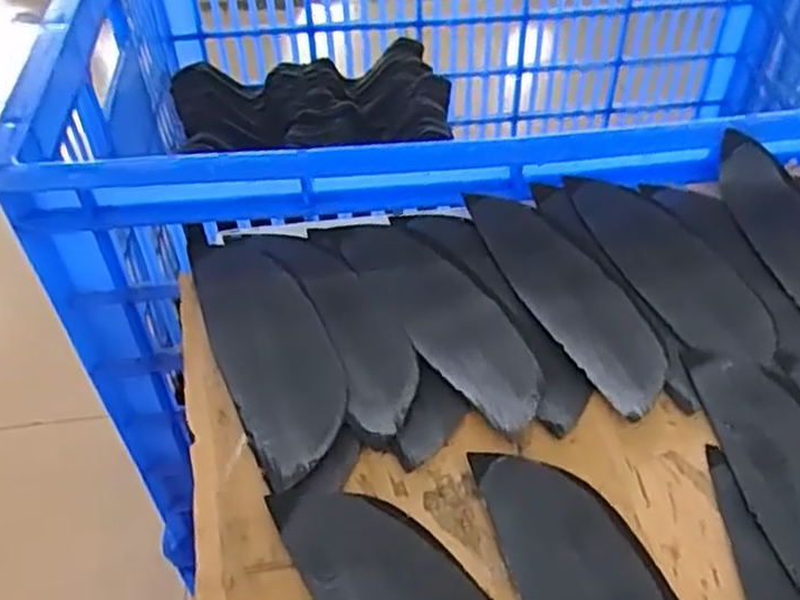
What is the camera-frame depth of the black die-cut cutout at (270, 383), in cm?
34.2
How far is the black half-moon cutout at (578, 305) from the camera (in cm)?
35.6
